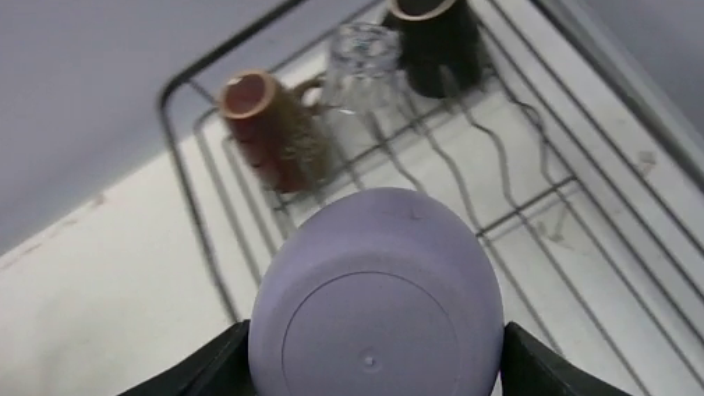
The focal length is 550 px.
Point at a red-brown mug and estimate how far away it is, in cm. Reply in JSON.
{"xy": [271, 127], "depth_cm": 38.5}
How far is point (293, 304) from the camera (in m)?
0.12
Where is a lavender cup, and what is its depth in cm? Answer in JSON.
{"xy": [371, 370], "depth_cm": 11.6}
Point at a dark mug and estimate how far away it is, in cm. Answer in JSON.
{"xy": [434, 23], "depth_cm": 37.3}
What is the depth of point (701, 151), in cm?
38.8
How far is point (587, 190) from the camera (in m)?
0.40
